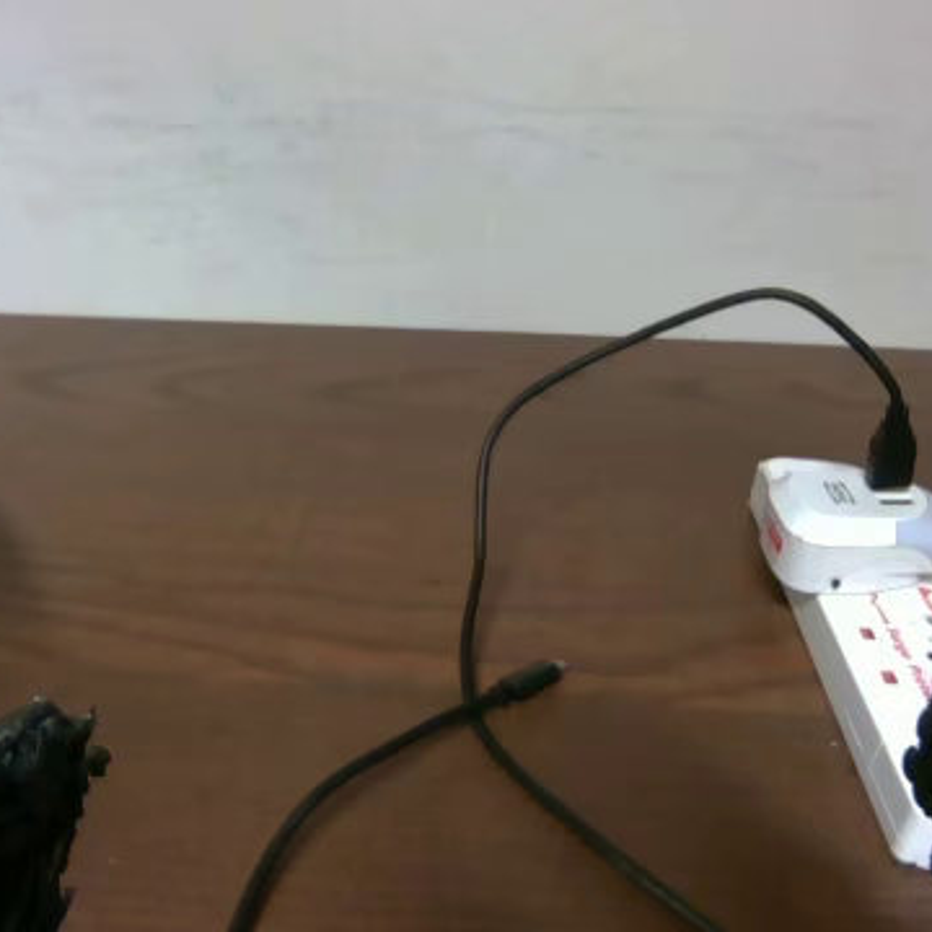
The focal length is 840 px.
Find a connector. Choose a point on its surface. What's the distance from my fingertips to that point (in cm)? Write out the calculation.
Where the fingertips would meet: pixel (472, 770), depth: about 9.5 cm
Connector: pixel (891, 451), depth: about 32.7 cm
Forward = object depth - fingertip depth = 32.7 - 9.5 = 23.2 cm
Right of the fingertips: about 16.3 cm
Down from the fingertips: about -3.9 cm
Distance = sqrt(forward^2 + right^2 + down^2) = sqrt(23.2^2 + 16.3^2 + (-3.9)^2) = 28.6 cm
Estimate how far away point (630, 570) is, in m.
0.379
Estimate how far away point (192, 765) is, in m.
0.289
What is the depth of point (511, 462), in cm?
45.6
